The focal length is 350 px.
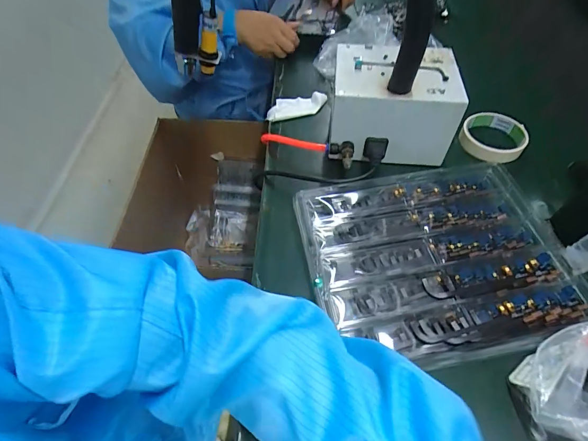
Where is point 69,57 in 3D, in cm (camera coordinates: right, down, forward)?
(-52.5, -38.1, 81.7)

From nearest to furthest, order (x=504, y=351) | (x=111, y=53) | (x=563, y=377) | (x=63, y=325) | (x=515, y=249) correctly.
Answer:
(x=63, y=325) → (x=563, y=377) → (x=504, y=351) → (x=515, y=249) → (x=111, y=53)

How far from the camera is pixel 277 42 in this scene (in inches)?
26.12

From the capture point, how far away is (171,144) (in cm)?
91.0

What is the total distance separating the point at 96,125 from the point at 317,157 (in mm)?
753

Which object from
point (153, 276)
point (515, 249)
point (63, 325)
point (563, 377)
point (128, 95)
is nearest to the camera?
point (63, 325)

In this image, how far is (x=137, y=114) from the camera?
85.6cm

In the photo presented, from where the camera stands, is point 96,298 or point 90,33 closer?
point 96,298

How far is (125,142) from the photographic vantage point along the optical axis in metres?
0.970

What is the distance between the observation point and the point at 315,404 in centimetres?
23.1

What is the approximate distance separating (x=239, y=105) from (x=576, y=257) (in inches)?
29.41

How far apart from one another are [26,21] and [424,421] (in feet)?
3.550

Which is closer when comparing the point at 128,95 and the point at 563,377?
the point at 563,377

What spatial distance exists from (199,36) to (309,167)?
21.4 centimetres

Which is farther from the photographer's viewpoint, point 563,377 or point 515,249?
point 515,249

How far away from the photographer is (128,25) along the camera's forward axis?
0.667m

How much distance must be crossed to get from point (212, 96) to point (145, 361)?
0.742 metres

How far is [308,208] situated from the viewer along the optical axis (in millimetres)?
441

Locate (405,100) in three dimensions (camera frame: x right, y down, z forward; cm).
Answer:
(13.2, -14.1, 41.3)

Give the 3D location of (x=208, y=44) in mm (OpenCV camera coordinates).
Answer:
(-107, -221, 438)

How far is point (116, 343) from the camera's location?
0.200 metres

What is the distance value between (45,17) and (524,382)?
1075 millimetres

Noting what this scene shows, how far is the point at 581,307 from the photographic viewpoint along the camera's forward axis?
0.344 m
